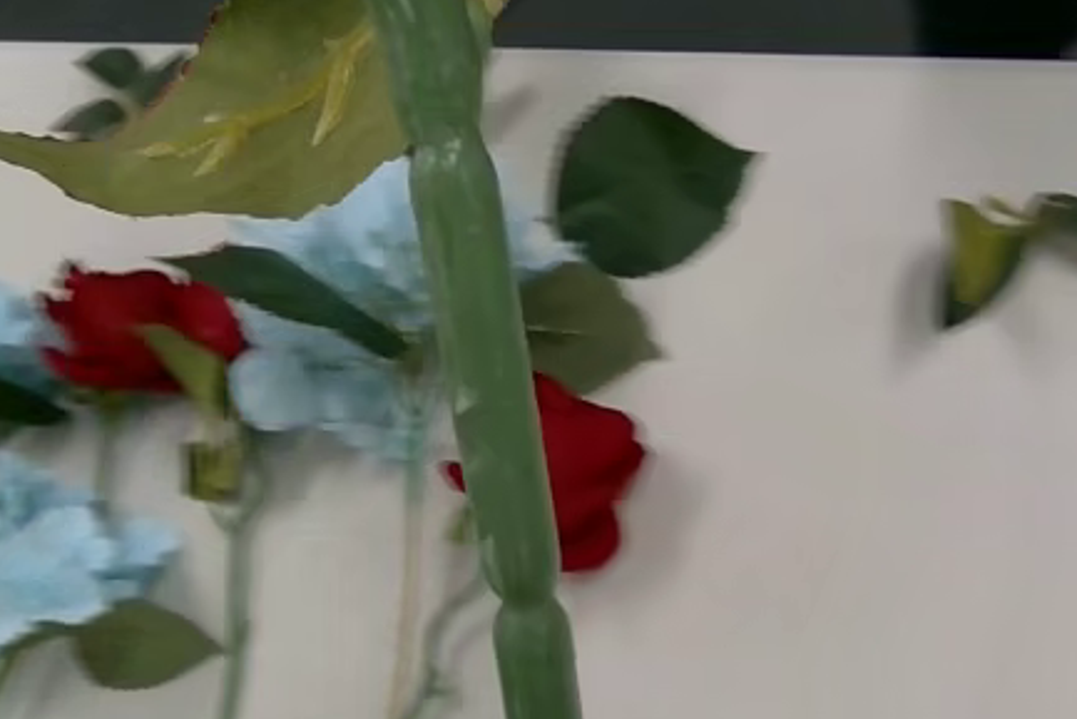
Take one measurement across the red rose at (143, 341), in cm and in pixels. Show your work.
Real size ≈ 6.5 cm
Edge pixels: (141, 392), (148, 272)
Size in the image = √((148 − 141)² + (392 − 272)²) = 120 px
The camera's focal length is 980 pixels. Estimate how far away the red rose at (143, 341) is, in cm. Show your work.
Depth = focal length × real size / size in the image = 980 × 6.5 / 120 = 53.1 cm
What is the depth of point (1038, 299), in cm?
41.3
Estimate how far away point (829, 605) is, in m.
0.392
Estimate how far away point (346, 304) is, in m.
0.409
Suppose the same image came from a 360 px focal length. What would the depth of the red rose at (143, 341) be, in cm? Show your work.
Depth = focal length × real size / size in the image = 360 × 6.5 / 120 = 19.5 cm
